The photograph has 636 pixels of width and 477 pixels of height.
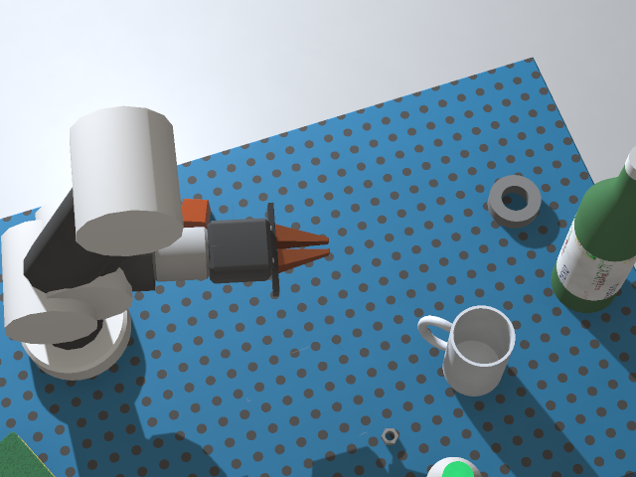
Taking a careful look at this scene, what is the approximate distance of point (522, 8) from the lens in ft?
7.997

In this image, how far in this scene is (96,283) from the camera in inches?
44.77

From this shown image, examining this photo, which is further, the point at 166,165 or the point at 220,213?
the point at 220,213

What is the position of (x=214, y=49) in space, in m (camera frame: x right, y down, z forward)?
(-0.213, -0.388, 2.415)

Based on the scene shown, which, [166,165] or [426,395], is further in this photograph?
[426,395]

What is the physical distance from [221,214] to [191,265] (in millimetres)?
214

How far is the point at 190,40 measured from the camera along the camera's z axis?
2.425 meters

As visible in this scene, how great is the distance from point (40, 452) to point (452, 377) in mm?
453

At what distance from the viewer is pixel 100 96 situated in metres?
2.375

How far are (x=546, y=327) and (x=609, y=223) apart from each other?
0.215 metres

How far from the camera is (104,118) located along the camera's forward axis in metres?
1.001

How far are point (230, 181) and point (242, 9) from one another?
112.7cm

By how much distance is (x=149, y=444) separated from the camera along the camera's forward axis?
4.188 feet

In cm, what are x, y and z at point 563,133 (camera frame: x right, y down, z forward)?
(29.6, -12.6, 141.9)

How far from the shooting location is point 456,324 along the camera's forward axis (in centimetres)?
122.3

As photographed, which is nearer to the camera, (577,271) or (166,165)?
(166,165)

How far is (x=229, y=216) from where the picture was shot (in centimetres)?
138.5
